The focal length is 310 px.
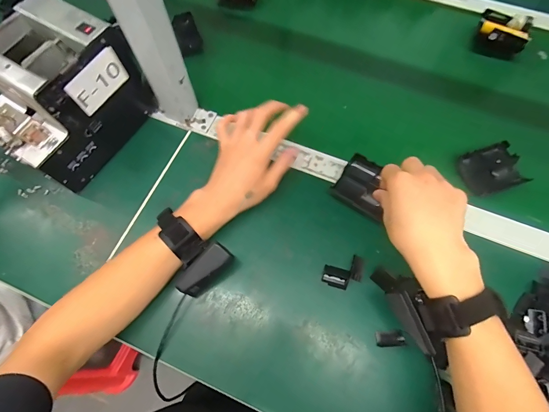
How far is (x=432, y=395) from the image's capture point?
1.099ft

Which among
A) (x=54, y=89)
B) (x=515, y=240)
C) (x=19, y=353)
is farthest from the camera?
(x=515, y=240)

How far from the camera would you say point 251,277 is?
40.8 cm

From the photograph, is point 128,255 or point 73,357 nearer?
point 73,357

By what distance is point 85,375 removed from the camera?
840mm

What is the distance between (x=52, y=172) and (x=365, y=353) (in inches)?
17.40

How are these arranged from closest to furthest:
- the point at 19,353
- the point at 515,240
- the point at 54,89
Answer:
the point at 19,353
the point at 54,89
the point at 515,240

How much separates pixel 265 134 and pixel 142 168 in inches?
7.70

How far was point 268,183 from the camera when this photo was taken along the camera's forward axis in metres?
0.402

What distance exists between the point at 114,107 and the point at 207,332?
0.319 meters

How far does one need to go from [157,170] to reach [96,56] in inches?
6.16

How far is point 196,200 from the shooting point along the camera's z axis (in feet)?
1.282

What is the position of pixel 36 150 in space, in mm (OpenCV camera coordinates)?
(-291, -68, 374)

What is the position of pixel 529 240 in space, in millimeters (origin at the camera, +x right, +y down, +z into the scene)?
(345, 47, 414)

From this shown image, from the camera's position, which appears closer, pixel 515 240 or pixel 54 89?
pixel 54 89

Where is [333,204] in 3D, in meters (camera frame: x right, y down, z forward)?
(0.081, -0.002, 0.423)

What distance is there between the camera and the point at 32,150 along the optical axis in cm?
37.4

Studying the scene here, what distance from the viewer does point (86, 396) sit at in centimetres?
83.9

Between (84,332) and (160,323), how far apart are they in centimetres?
9.2

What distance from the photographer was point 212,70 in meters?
0.653

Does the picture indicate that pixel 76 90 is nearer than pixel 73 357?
No

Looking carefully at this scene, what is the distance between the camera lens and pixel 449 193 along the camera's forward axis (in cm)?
30.9

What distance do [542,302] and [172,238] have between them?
44.3cm
